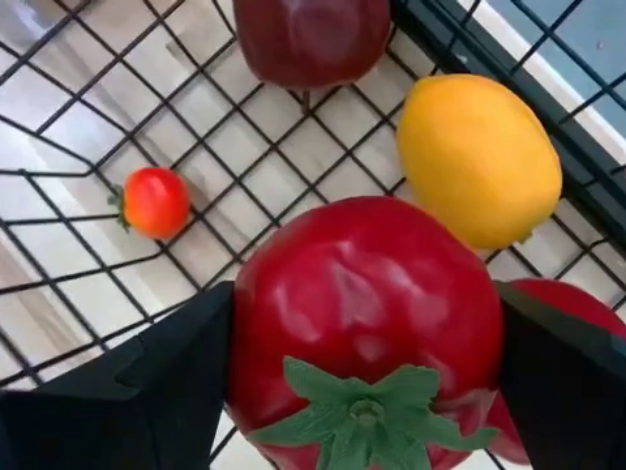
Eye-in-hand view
From where this photo was taken, how far away is the yellow lemon at pixel column 477, row 157, in cm? Answer in JSON. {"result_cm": 15.4}
From where this photo was taken, how far away is the surface at column 603, row 208, in cm? Answer in JSON. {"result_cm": 18.4}
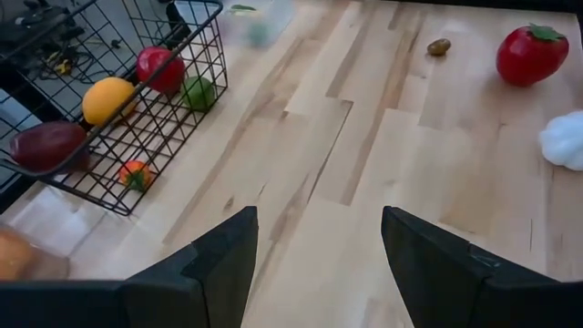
From where this photo was taken, how far away is the surface at column 335, row 124, in cm? Answer in JSON. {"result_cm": 38.6}
From where this photo was taken, how far away is the red tomato at pixel column 531, row 53, in cm? Answer in JSON. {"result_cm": 34.0}
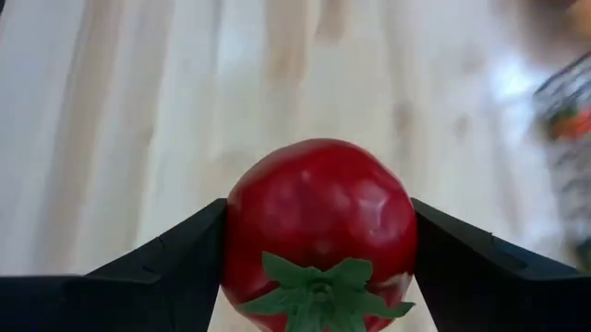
From where this photo was taken, how far away is the red tomato at pixel column 319, row 231, in cm? Answer in JSON. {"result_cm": 7.9}
From where this photo was taken, how far away is the surface at column 260, row 29, in cm? Answer in JSON. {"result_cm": 29.9}
